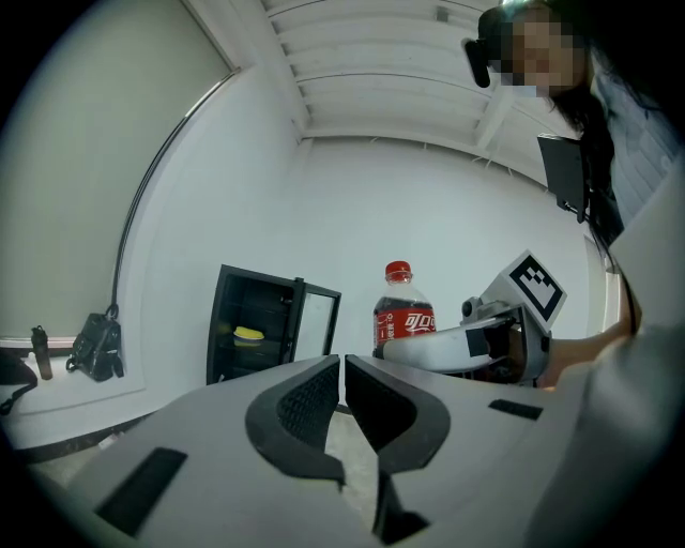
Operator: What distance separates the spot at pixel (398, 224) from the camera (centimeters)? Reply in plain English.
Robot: The spot at pixel (398, 224) lies at roughly 128.4 centimeters from the camera.
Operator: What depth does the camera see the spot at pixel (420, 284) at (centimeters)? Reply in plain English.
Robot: The range from the camera to the spot at pixel (420, 284) is 118.8 centimeters.
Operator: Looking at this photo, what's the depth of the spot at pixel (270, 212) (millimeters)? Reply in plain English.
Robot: From where the picture was taken, the spot at pixel (270, 212) is about 1353 millimeters away.
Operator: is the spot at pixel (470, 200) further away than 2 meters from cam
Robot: no
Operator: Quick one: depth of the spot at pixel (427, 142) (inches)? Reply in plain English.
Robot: The camera sees the spot at pixel (427, 142) at a depth of 50.9 inches.
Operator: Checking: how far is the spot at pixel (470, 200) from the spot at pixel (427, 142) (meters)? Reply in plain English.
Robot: The distance separating the spot at pixel (470, 200) and the spot at pixel (427, 142) is roughly 0.750 meters.
